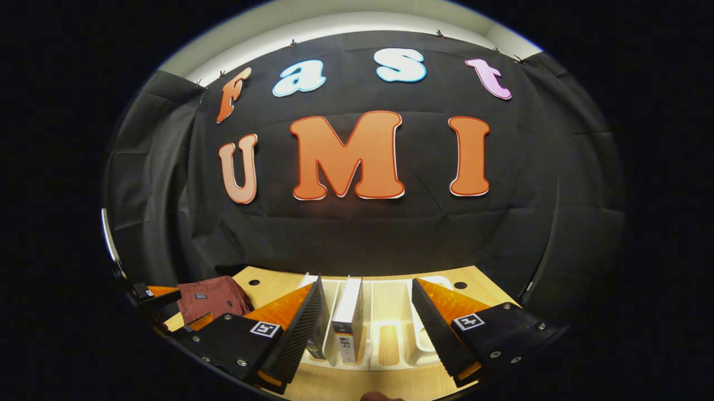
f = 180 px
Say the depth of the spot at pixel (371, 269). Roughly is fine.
Estimated at 67 cm.
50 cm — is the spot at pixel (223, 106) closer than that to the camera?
no
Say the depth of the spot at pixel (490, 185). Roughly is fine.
Approximately 53 cm.
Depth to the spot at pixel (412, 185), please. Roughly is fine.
I'd estimate 56 cm.
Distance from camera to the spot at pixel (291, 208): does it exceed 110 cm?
no
